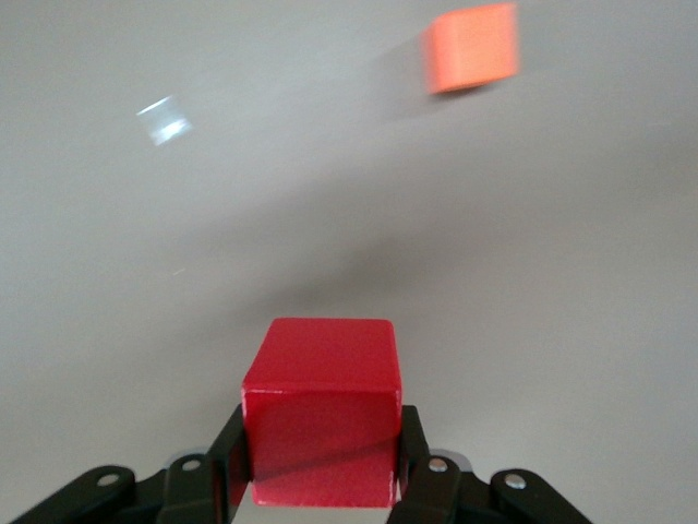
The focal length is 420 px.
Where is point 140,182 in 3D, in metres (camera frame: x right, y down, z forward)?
(-0.178, -0.070, 0.352)

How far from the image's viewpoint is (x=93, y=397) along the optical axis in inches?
15.89

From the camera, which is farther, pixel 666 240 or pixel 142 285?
pixel 666 240

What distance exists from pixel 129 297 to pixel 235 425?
29.0cm

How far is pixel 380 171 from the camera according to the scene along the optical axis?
370 millimetres

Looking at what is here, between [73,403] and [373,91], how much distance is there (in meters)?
0.402

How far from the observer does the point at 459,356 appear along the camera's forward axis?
432 millimetres

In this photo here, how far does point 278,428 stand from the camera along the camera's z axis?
13.2cm

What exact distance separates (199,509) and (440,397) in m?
0.385

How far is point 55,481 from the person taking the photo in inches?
16.74

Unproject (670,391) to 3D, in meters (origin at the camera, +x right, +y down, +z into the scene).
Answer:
(0.360, 0.141, 0.475)

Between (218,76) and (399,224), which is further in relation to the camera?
(399,224)

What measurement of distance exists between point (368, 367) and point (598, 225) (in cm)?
36.1

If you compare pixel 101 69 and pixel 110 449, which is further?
pixel 110 449

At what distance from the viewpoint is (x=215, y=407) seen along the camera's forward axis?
0.420 meters

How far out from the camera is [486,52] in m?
0.308

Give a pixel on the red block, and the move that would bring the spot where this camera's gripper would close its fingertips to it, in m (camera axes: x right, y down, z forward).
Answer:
[319, 420], offset (0.000, -0.015, -0.033)

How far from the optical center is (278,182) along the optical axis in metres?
0.364
